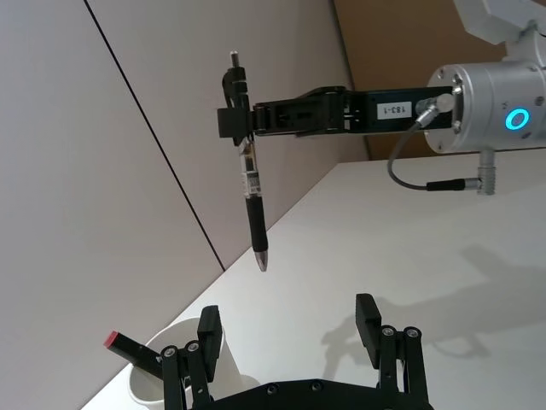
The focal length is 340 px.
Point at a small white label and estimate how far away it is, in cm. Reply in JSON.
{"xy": [391, 108], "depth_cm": 20.4}
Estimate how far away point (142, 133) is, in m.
0.481
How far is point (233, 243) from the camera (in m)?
0.610
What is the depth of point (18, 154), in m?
0.373
